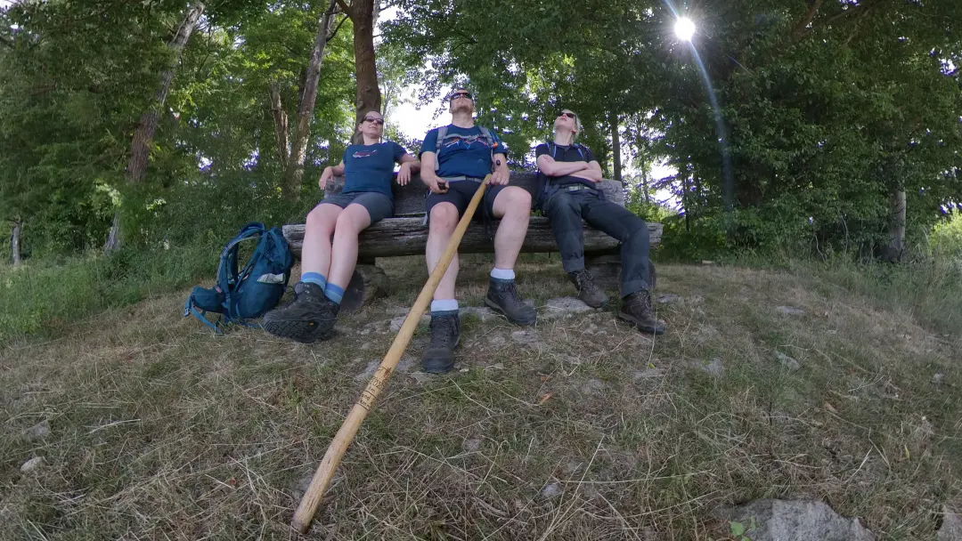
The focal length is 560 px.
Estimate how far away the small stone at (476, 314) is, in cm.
351.0
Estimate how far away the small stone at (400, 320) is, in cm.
346.7
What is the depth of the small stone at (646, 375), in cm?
278.3
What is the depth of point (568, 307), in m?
3.60
